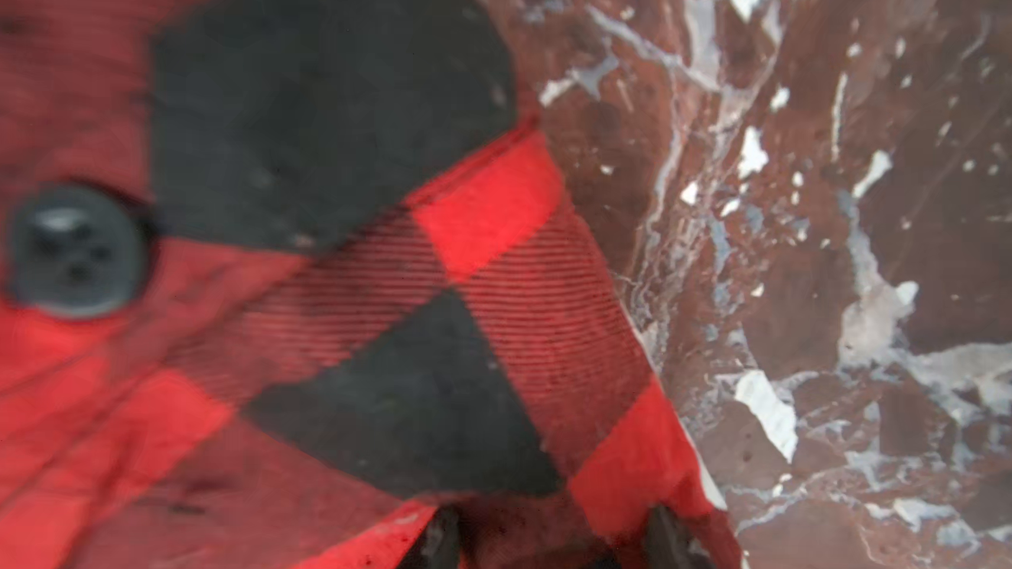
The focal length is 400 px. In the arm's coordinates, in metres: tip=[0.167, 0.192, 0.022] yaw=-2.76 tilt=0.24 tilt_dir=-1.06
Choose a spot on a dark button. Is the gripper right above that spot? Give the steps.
Dark button: at (105, 263)
Going straight down, the gripper lands at: (545, 525)
Error right in the picture ≈ -0.066 m
Error up in the picture ≈ 0.062 m
Picture right, in the arm's axes = (cos(yaw), sin(yaw)) = (cos(-2.76), sin(-2.76)) = (-0.928, -0.372)
Picture up, in the arm's axes = (-sin(yaw), cos(yaw)) = (0.372, -0.928)
Move = error right * picture right + error up * picture up = -0.066 * (-0.928, -0.372) + 0.062 * (0.372, -0.928) = (0.084, -0.033) m
New position = tip + move = (0.167, 0.192) + (0.084, -0.033) = (0.251, 0.159) m
Length of the move = sqrt(0.084^2 + (-0.033)^2) = 0.090 m
Lined up (within 0.02 m)? 0.090 >= 0.02, so no
